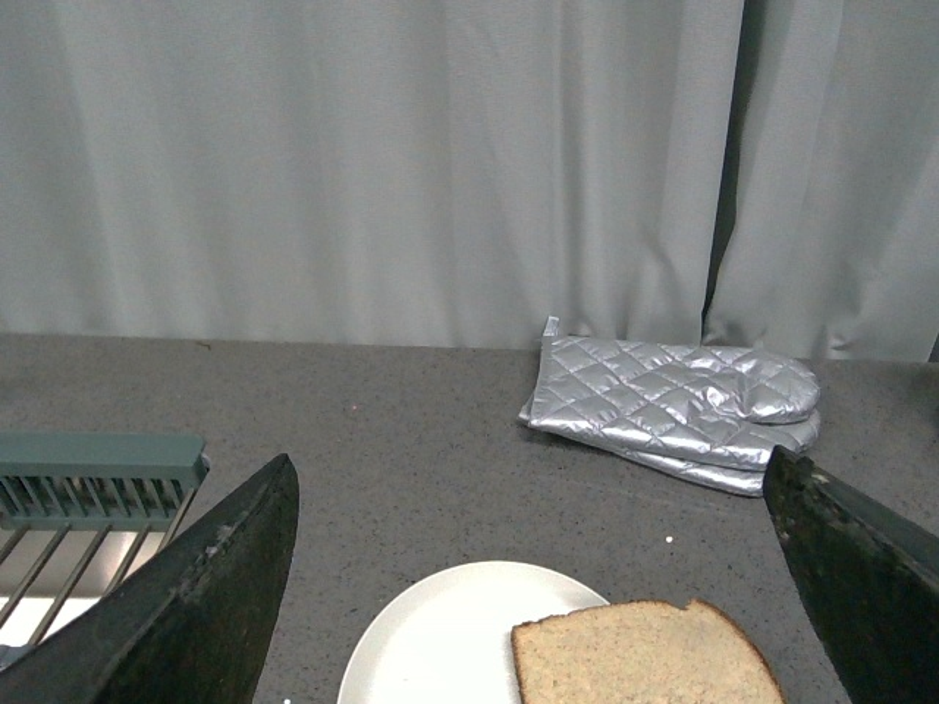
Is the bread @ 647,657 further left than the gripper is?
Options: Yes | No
No
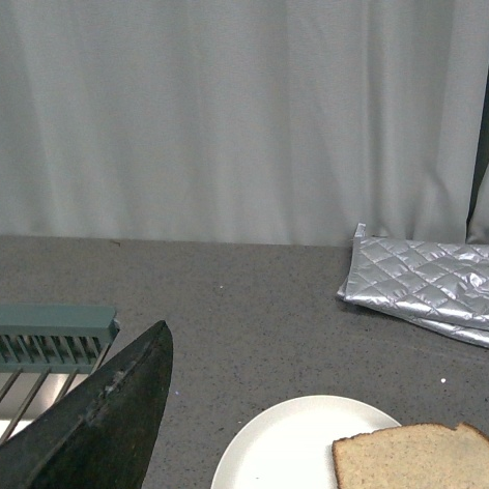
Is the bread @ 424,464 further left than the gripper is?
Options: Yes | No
No
